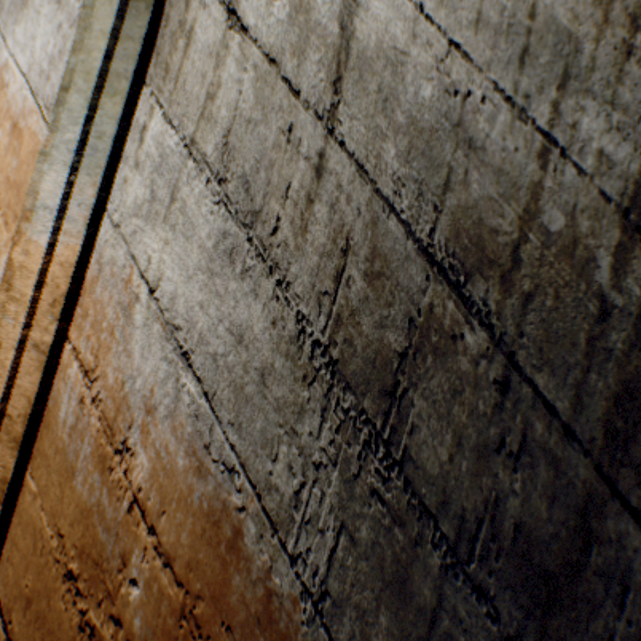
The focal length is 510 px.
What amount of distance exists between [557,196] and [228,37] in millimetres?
823

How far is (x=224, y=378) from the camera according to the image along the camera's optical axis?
1076mm

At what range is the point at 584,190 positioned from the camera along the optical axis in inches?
28.1

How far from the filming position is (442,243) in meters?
0.87

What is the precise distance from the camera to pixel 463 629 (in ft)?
2.73

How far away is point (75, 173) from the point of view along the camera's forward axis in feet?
4.16

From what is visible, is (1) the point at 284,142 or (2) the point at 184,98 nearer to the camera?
(1) the point at 284,142

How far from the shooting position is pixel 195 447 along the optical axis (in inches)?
43.1

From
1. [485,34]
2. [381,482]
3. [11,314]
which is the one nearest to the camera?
[485,34]

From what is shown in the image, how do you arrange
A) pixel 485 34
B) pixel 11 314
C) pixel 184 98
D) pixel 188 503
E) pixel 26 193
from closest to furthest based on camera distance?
pixel 485 34 → pixel 188 503 → pixel 184 98 → pixel 11 314 → pixel 26 193

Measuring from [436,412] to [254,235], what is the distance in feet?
1.69

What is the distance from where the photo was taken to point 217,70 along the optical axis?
1.14 metres

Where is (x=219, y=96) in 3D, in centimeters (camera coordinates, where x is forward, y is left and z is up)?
(114, 23, 51)

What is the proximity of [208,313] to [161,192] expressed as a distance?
1.08 ft

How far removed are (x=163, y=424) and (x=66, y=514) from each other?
36 cm

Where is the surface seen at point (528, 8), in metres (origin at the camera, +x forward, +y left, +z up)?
(0.71, -0.30, 0.45)

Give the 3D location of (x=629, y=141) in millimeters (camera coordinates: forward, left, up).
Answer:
(659, -412, 240)

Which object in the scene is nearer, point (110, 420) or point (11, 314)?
point (110, 420)

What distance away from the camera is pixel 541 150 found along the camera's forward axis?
74 cm

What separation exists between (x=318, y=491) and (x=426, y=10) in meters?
0.87

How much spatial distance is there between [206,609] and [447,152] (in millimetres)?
987

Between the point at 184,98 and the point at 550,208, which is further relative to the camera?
the point at 184,98

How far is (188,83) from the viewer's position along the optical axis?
1.19 metres
